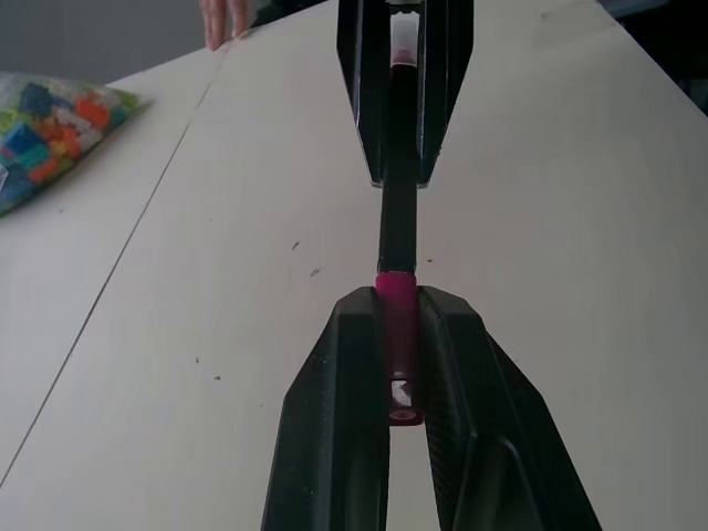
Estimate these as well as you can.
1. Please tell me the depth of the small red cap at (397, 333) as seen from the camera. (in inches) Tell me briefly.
The range from the camera to the small red cap at (397, 333) is 3.5 in.
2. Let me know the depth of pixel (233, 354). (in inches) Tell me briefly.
The z-distance from the camera to pixel (233, 354) is 8.5 in.
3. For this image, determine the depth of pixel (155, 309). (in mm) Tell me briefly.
Looking through the camera, pixel (155, 309) is about 256 mm away.
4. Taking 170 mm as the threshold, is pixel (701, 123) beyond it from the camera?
Yes
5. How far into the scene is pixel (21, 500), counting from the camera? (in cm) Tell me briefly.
From where the picture was taken, pixel (21, 500) is about 20.2 cm away.
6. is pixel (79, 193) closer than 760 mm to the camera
Yes
